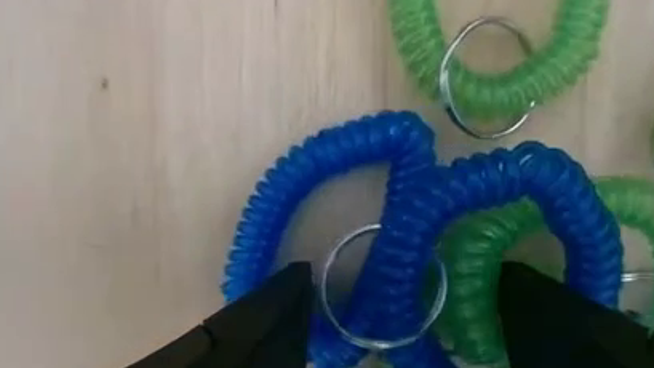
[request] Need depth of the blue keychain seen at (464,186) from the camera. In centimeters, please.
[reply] about 9.4 cm
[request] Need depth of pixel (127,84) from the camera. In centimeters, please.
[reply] about 11.4 cm
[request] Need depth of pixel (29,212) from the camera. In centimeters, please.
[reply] about 11.6 cm
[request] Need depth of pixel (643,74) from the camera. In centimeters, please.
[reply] about 11.2 cm
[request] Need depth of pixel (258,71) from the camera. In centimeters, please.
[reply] about 11.3 cm
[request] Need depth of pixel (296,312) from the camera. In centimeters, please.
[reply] about 9.3 cm
